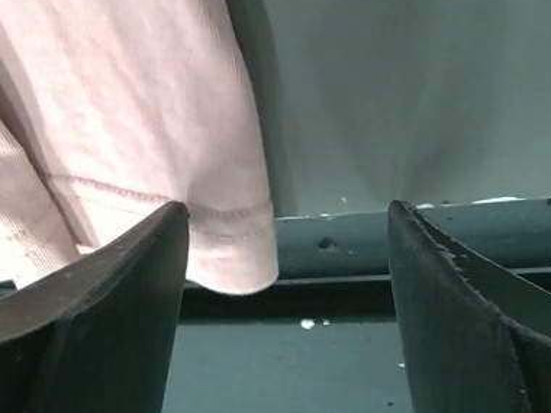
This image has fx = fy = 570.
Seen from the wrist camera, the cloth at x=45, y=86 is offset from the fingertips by 6 cm to the left.
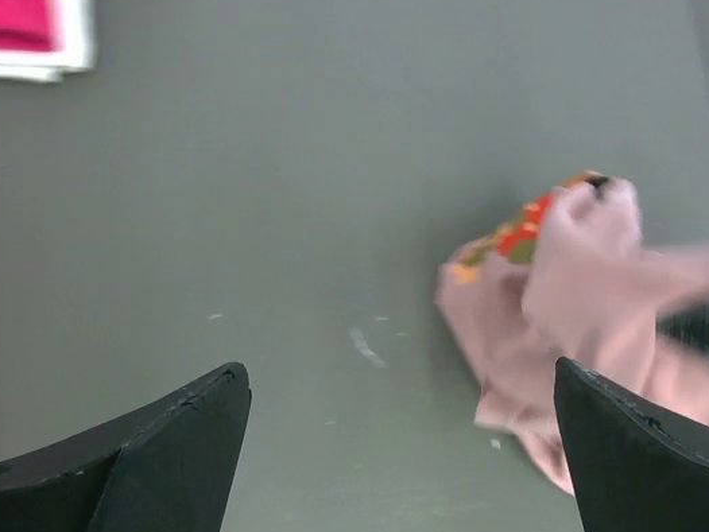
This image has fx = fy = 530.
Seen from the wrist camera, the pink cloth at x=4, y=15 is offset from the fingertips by 27 cm to the left.
